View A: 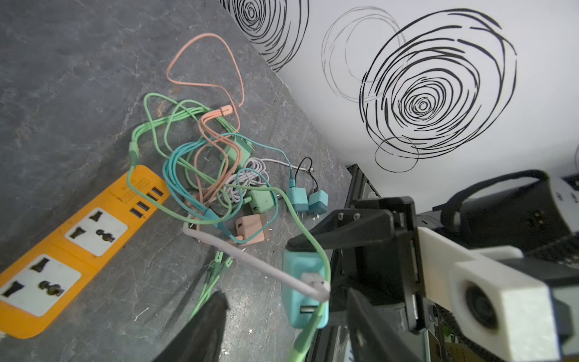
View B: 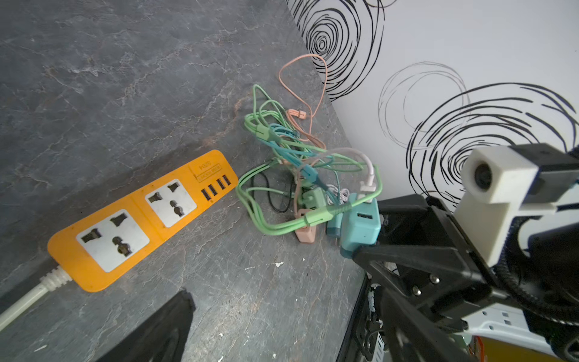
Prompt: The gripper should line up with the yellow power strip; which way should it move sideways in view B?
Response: left

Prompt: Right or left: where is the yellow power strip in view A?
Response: left

